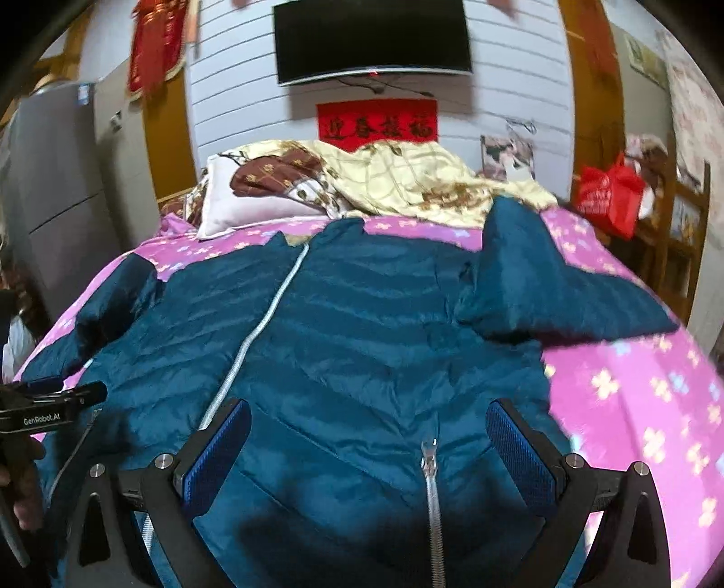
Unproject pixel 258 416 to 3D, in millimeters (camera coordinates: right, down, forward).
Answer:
(-81, 73, 193)

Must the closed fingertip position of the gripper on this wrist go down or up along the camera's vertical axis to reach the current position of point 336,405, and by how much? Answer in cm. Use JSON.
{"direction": "down", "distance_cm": 2.5}

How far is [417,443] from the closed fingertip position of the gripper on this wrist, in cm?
7.2

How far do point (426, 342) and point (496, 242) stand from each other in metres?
0.139

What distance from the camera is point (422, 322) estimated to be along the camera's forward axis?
0.287 m

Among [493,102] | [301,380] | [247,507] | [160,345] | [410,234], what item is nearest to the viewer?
[247,507]

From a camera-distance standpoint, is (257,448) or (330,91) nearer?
(257,448)

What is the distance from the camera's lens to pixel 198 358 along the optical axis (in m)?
0.253

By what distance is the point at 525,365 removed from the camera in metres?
0.205

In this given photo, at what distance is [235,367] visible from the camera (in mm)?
249

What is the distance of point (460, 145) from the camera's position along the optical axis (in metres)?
0.941

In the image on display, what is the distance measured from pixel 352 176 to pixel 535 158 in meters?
0.809

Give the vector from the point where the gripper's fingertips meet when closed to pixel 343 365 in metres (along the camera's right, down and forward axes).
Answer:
(-0.019, 0.001, 0.101)

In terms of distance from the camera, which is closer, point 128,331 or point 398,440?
point 398,440

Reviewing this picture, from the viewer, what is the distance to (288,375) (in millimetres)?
225

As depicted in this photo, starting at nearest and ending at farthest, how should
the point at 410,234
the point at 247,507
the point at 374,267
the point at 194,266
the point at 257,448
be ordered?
1. the point at 247,507
2. the point at 257,448
3. the point at 374,267
4. the point at 194,266
5. the point at 410,234

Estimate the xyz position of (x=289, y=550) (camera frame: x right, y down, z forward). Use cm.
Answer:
(-4.1, 12.6, 11.1)

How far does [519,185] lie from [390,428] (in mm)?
958

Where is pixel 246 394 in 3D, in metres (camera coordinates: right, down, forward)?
(-0.099, 0.061, 0.213)

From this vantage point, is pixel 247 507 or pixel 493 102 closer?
pixel 247 507

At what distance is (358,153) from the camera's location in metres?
0.927

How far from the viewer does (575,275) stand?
0.291 m

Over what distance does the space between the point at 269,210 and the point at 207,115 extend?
32.92 inches

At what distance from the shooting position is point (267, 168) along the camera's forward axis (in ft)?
2.278

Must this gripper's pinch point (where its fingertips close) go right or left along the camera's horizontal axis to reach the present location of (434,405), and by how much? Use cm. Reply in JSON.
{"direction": "right", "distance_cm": 4.9}

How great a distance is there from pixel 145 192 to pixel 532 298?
1816 millimetres

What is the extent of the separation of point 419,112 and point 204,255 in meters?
0.960
